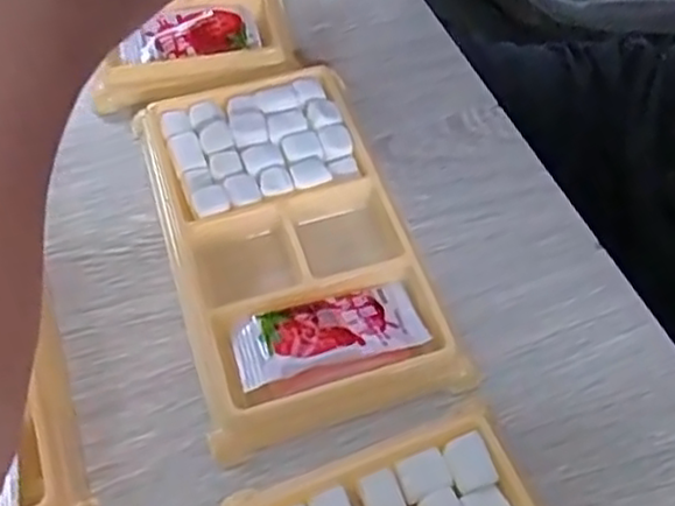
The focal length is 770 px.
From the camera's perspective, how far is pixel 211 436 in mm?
216

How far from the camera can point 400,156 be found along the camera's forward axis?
27.7 cm

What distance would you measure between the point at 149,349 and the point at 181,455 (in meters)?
0.036

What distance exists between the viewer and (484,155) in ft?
0.917

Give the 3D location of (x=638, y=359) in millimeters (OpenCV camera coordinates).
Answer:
(92, 32, 233)

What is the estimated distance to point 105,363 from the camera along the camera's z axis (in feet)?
0.761

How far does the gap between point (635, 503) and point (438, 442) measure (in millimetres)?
57

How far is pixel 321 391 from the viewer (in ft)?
0.707

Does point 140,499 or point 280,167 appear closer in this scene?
point 140,499

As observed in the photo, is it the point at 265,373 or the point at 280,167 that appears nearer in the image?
the point at 265,373

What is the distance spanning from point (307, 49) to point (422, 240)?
0.329 ft

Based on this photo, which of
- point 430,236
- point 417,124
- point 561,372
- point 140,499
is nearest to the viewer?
point 140,499

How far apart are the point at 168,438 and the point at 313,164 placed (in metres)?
0.101

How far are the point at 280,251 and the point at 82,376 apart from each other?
7.2 centimetres

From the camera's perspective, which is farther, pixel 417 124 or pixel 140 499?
pixel 417 124

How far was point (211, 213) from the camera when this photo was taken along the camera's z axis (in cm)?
24.8

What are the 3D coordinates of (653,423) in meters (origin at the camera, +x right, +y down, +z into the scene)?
(0.092, 0.049, 0.222)

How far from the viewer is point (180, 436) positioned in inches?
8.65

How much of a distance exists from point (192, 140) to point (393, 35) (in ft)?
0.324

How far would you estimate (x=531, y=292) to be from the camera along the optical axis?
246mm

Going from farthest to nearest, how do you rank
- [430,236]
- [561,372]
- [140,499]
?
[430,236] → [561,372] → [140,499]

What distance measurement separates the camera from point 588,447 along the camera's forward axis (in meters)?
0.218

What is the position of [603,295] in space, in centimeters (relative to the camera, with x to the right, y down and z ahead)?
(8.5, 1.4, 24.5)
